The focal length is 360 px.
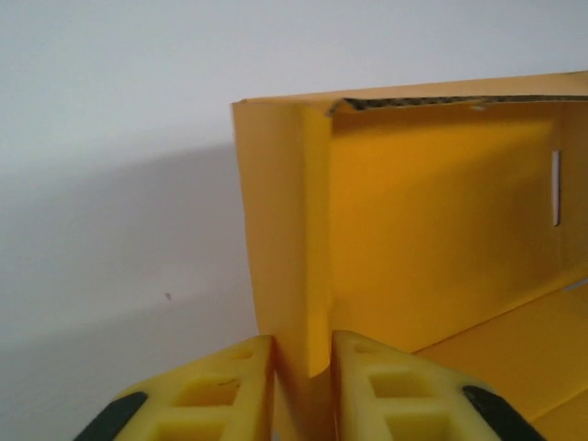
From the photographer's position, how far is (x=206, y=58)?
0.22m

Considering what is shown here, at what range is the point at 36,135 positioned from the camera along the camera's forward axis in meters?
0.17

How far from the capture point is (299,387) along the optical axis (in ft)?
0.26

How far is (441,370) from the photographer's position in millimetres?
69

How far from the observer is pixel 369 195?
0.438ft

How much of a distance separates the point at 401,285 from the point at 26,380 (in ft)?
0.44

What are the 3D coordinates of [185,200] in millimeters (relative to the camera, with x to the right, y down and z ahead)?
(-48, -9, 163)

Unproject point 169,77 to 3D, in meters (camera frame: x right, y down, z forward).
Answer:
(-0.070, -0.082, 0.206)

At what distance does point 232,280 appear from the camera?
14.7cm

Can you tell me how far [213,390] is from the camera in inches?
2.86

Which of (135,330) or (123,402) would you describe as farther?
(135,330)

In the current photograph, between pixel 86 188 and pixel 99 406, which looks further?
pixel 86 188

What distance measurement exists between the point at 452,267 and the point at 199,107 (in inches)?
6.00

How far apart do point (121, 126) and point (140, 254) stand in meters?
0.07

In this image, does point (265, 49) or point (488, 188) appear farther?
point (265, 49)

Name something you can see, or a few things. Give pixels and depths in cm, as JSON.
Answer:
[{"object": "paper box", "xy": [441, 239], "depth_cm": 15.2}]

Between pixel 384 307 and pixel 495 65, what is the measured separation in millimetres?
258

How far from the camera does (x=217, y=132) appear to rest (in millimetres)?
190
